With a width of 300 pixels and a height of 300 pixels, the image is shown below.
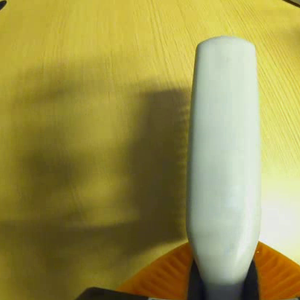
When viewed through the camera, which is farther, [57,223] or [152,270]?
[57,223]

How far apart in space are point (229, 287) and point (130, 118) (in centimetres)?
17.5

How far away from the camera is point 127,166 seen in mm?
207

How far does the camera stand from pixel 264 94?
215mm

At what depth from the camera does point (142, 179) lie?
205mm

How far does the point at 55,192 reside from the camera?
8.10 inches

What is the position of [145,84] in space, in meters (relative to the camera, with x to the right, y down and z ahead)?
(-0.006, -0.072, 0.223)

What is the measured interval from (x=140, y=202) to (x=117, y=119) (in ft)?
0.289

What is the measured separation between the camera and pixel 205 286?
0.093 metres

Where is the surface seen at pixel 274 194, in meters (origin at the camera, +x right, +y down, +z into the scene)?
(0.114, 0.051, 0.193)

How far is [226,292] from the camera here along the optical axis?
8.6 centimetres

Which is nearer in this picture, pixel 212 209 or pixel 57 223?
pixel 212 209

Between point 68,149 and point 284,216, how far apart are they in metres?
0.216

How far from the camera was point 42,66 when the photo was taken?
0.234 metres

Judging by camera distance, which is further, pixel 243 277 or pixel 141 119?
pixel 141 119

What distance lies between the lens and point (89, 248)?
19.5cm

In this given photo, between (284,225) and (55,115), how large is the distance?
0.255m
